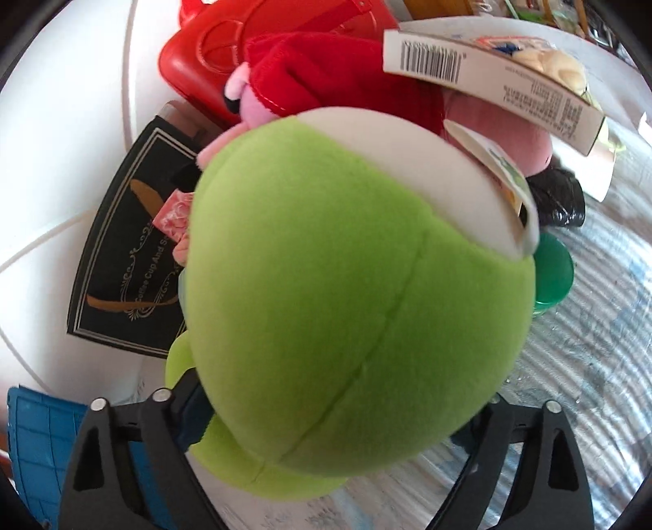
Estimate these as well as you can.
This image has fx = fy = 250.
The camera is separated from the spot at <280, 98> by 2.7 in.
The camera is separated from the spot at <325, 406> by 1.9 in.
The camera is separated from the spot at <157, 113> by 9.8 in.
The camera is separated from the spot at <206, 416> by 2.9 in.
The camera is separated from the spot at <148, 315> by 9.9 in.
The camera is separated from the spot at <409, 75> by 2.6 in.
